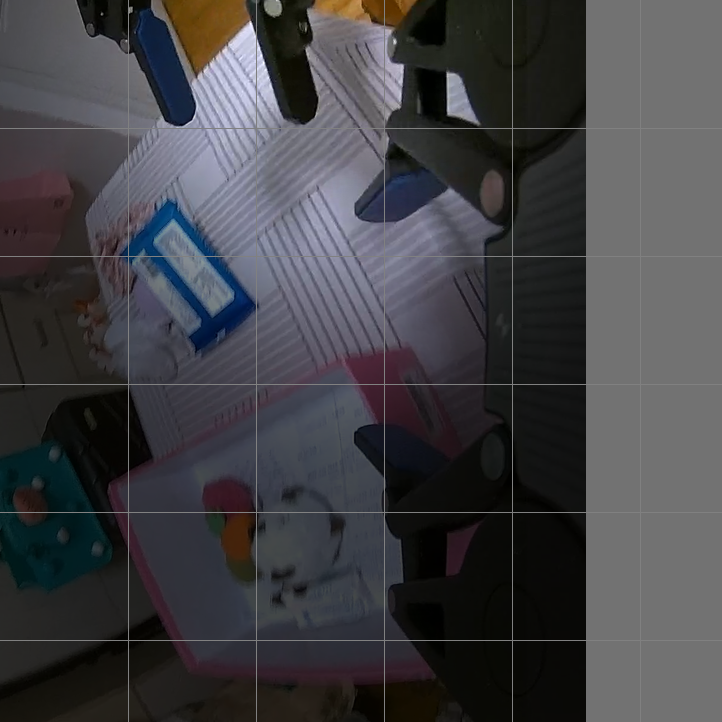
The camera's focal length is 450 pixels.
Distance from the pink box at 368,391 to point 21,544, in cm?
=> roughly 80.0 centimeters
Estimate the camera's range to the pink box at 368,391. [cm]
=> roughly 23.1 centimeters
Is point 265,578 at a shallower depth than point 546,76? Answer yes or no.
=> no
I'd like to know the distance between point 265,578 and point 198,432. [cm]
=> roughly 17.1 centimeters
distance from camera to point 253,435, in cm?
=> roughly 40.9 centimeters
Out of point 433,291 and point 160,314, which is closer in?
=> point 433,291
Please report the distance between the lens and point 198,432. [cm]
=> roughly 46.4 centimeters
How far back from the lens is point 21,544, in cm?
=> roughly 69.4 centimeters
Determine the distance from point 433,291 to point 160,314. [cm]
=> roughly 27.6 centimeters
